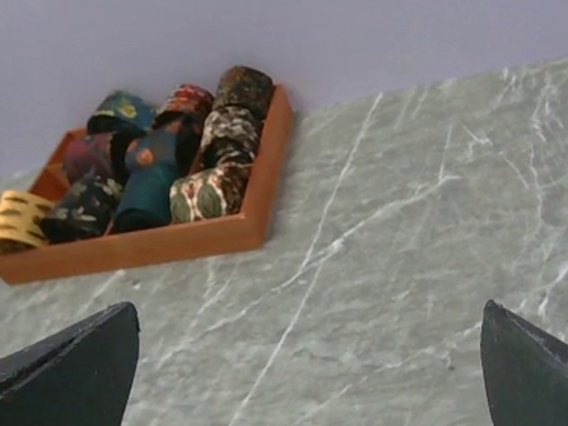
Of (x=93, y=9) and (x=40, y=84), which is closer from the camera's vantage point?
(x=93, y=9)

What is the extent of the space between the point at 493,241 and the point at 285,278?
207 mm

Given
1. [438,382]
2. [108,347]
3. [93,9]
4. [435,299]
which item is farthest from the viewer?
[93,9]

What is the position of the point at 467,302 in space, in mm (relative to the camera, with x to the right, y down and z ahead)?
(160, 78, 508)

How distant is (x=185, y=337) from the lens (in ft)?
1.953

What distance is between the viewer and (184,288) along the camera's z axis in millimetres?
648

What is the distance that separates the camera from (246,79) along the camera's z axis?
76.9 cm

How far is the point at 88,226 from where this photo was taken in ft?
2.263

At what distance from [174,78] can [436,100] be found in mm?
356

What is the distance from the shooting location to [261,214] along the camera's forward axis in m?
0.665

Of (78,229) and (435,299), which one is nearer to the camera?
(435,299)

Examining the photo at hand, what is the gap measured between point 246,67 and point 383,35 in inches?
7.08

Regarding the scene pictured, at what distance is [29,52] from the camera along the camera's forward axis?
2.776 ft

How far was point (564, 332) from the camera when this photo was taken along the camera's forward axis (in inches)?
17.90

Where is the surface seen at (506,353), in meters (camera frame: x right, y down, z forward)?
(0.047, 0.030, 0.122)

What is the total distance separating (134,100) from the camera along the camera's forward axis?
33.09 inches

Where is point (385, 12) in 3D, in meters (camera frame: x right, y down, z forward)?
(0.124, -0.242, 0.728)

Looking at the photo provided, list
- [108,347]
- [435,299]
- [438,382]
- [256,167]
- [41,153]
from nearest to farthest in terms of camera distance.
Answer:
[108,347] → [438,382] → [435,299] → [256,167] → [41,153]

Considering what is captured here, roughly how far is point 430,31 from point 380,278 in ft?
1.131

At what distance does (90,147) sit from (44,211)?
95 millimetres

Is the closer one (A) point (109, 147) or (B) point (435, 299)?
(B) point (435, 299)

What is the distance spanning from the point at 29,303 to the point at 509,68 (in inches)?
25.76

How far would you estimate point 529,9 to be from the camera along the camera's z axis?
2.282ft
